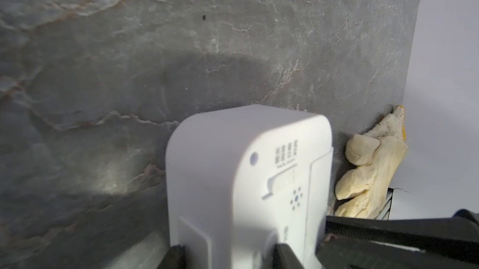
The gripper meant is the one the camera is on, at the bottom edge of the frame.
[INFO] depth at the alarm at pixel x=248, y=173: 0.074m
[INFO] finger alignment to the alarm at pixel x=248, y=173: right: 0.008m, up: 0.042m
